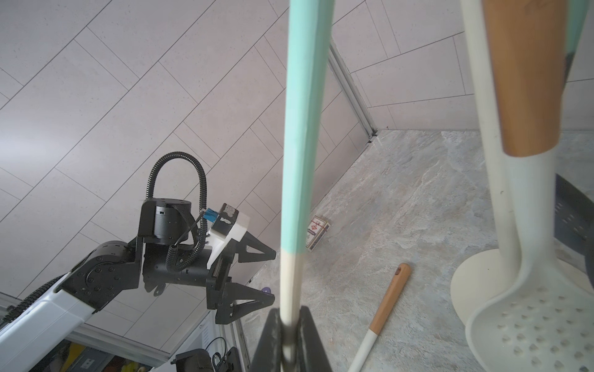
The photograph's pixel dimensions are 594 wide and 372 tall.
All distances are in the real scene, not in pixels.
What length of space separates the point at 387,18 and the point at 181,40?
494mm

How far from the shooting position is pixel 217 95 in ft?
1.922

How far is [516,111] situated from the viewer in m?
0.089

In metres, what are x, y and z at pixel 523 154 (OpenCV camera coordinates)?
(0.113, -0.019, 0.099)

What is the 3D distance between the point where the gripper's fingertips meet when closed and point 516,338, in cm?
23.7

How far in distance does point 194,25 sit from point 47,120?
1.309ft

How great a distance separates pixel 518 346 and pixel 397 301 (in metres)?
0.187

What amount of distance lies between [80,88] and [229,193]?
0.417 metres

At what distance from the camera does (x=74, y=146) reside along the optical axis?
508 mm

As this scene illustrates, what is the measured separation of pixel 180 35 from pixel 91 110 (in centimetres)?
27.4

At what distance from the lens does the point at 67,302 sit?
266 millimetres

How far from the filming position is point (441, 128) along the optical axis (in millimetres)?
549

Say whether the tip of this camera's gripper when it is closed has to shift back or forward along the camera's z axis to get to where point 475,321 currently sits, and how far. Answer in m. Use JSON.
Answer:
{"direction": "forward", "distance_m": 0.094}

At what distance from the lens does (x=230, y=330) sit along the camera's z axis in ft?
1.962

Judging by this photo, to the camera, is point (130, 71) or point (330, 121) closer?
point (130, 71)

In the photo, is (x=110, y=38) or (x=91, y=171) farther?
(x=91, y=171)

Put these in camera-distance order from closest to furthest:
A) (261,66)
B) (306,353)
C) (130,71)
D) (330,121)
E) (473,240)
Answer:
(306,353)
(473,240)
(130,71)
(261,66)
(330,121)

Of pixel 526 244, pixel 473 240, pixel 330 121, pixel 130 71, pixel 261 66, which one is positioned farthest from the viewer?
pixel 330 121

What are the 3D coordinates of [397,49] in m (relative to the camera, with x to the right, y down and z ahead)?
(0.259, -0.322, 0.489)

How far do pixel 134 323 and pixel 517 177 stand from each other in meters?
0.899

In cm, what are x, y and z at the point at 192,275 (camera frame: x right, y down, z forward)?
(-15.1, 11.5, 33.1)

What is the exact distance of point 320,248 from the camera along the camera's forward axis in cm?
56.8

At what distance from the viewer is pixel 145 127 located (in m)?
0.549

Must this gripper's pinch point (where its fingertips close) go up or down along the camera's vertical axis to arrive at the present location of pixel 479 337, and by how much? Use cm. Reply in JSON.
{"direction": "down", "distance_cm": 7.1}

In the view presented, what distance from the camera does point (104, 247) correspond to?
31.0 cm

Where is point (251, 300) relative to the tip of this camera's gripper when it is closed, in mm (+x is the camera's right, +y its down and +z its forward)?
(-59, 105, 242)
